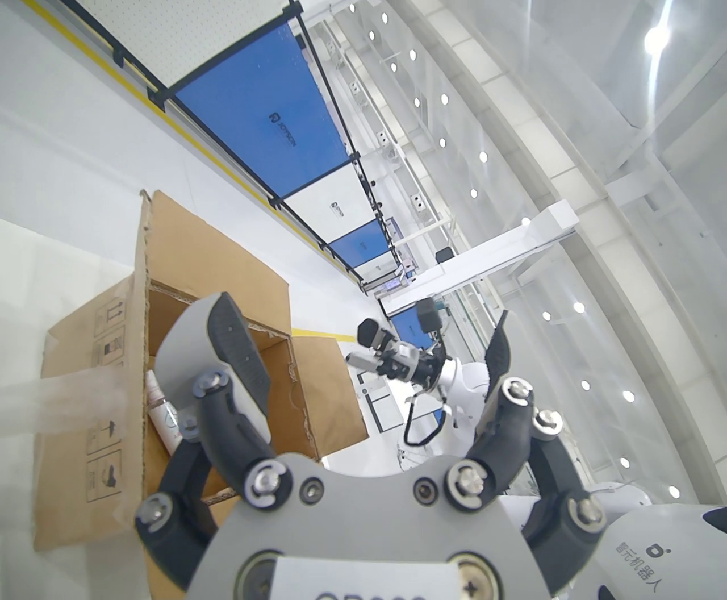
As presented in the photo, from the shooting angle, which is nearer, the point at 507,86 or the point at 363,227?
the point at 363,227

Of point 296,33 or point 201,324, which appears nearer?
point 201,324

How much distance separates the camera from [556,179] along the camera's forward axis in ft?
16.44

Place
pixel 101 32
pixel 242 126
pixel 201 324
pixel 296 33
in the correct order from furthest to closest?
1. pixel 242 126
2. pixel 296 33
3. pixel 101 32
4. pixel 201 324

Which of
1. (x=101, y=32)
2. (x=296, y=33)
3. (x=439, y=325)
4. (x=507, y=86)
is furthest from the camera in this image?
(x=507, y=86)

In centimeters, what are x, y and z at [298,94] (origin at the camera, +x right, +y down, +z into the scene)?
(-57.0, -166.0, 211.2)

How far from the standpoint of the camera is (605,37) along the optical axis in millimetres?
3612

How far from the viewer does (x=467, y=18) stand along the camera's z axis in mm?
5424

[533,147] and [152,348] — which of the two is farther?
[533,147]

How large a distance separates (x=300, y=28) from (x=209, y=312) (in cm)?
249.6

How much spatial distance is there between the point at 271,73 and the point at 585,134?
576.8 cm

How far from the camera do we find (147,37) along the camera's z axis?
142.6 centimetres

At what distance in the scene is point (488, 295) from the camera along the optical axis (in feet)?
24.24

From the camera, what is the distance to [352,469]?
2.15 meters

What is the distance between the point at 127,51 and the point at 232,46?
2.004ft

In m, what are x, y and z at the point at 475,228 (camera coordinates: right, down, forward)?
(2.922, -2.002, 7.447)

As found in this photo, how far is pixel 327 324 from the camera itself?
3.16 m

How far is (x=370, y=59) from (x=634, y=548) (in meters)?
10.10

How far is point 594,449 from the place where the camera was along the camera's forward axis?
612.3cm

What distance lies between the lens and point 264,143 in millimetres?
2362

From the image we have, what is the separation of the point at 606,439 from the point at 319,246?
25.692 ft

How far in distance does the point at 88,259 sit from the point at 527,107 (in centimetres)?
708.1

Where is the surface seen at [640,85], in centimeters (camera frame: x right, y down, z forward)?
(412.6, -328.1, 357.5)
